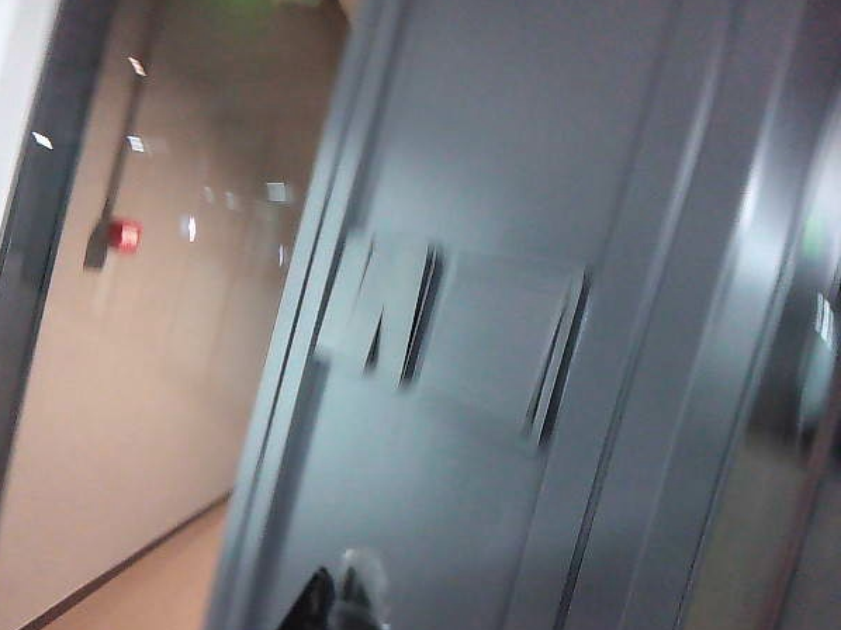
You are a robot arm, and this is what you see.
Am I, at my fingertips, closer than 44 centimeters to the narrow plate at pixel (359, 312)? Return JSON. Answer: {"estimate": true}
